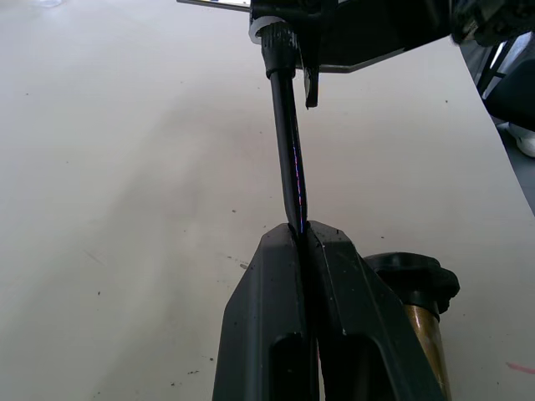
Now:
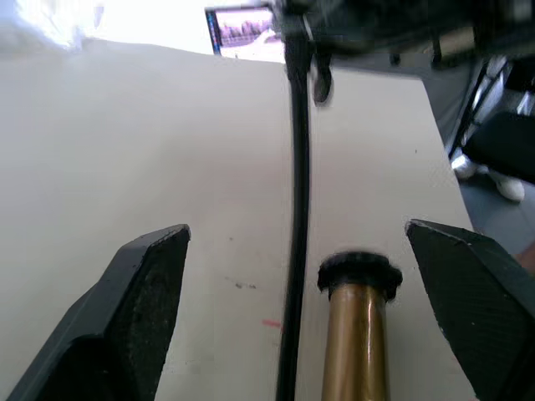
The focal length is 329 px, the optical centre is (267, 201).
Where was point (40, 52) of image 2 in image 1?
[17, 6]
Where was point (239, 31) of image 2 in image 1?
out of view
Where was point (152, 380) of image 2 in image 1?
on the gripper
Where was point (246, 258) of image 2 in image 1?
[252, 233]
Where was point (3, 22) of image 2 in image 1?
out of view
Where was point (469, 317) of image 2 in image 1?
on the gripper
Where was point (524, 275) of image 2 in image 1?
on the gripper
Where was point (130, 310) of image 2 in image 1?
on the gripper
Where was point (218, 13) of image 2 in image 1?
out of view
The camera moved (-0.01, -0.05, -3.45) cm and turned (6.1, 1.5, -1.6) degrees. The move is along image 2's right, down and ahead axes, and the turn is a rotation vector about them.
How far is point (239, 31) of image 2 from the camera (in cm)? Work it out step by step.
In image 1: out of view, so can't triangulate
Estimated depth ~ 80.4 cm
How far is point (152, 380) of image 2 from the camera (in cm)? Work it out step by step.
In image 1: it moves with the camera, so can't triangulate
Estimated depth ~ 7.0 cm
